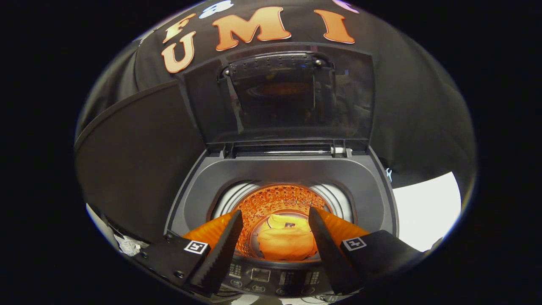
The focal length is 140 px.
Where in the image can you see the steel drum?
[279, 199]

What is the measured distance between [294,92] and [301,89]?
0.041ft

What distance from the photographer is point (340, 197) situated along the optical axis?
228 mm

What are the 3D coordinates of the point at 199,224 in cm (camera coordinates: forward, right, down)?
(18.6, -12.9, 12.9)

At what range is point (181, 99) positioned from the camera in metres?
0.216

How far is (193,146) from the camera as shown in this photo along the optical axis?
10.40 inches

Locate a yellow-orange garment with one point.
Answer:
(286, 241)

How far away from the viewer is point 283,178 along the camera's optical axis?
10.34 inches

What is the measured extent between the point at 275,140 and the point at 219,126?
0.119 meters

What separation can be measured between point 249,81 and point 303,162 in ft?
0.595

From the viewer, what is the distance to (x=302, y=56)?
153 mm

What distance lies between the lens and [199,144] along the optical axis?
279 millimetres

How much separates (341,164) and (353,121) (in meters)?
0.091

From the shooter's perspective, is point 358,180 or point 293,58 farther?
point 358,180

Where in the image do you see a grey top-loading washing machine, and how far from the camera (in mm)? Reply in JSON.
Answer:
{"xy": [279, 169], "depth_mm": 249}

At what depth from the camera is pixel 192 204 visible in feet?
0.666

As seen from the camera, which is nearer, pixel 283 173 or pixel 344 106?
pixel 344 106

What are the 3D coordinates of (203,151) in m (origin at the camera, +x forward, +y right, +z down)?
(0.289, -0.162, -0.019)

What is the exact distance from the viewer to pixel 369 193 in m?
0.170
